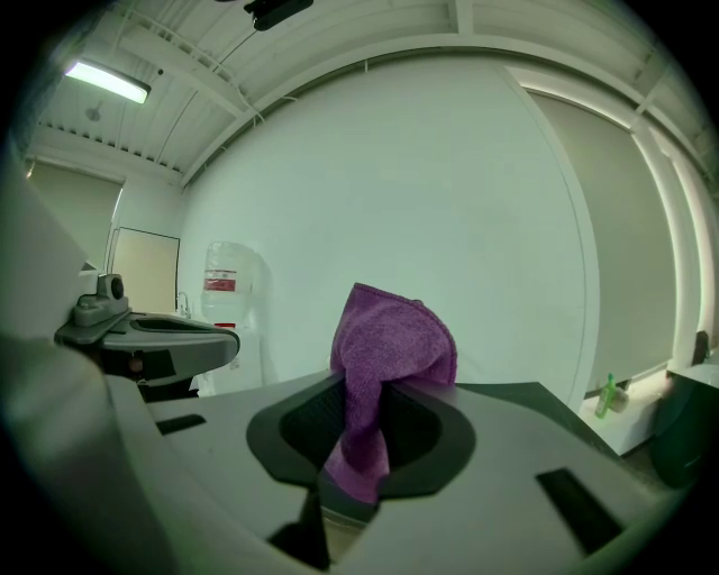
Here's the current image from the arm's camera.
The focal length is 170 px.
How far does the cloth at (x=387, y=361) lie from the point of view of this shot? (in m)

0.092 m

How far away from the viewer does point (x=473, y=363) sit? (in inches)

19.5 in

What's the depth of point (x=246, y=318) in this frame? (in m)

0.884 m

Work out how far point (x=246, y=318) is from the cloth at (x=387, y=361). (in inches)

41.9 in

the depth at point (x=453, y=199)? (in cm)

54.5 cm

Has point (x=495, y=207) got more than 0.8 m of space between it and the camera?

no

